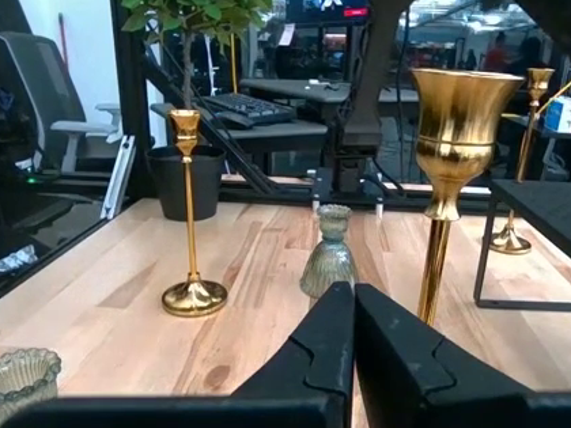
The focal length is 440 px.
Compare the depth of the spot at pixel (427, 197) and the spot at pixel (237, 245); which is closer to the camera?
the spot at pixel (237, 245)
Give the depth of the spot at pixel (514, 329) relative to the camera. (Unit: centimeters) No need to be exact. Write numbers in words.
forty-two centimetres
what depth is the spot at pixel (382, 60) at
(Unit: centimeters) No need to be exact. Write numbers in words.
sixty-one centimetres
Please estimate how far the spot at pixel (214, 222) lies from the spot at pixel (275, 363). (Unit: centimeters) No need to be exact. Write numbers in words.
sixty-four centimetres
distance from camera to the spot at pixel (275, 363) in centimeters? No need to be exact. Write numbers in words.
seven centimetres
